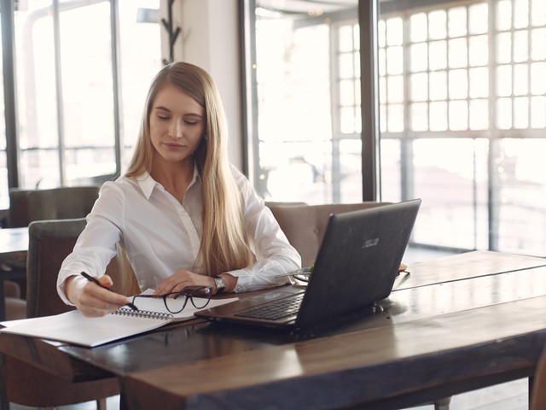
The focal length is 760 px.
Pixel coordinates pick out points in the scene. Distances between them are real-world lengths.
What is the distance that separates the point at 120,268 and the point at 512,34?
1.90m

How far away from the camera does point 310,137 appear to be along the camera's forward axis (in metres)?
4.39

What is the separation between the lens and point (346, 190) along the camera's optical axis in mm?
4117

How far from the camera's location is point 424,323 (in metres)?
1.46

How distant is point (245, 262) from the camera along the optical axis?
6.95 feet

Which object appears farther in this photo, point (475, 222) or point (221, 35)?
point (221, 35)

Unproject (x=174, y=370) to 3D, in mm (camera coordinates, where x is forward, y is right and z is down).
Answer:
(1145, -148, 248)

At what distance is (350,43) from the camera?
398cm

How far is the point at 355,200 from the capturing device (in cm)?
404

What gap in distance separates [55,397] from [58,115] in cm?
458

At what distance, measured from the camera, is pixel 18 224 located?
3.96 metres

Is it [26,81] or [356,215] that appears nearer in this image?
[356,215]

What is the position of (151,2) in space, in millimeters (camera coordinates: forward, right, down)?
(5398, -860, -1427)

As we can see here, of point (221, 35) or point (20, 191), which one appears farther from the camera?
point (221, 35)

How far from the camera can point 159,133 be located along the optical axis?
6.66 ft

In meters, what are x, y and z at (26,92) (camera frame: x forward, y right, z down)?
(6.48, -2.10, -0.95)

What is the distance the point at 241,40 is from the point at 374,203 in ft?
7.43

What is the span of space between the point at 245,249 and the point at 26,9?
5008 mm

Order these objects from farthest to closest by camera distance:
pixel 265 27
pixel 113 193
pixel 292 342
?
pixel 265 27 → pixel 113 193 → pixel 292 342

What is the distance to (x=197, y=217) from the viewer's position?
212cm

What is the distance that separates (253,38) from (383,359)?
3.85 m

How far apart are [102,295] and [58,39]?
208 inches

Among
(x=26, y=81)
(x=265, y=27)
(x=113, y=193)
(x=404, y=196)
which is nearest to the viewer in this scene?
(x=113, y=193)
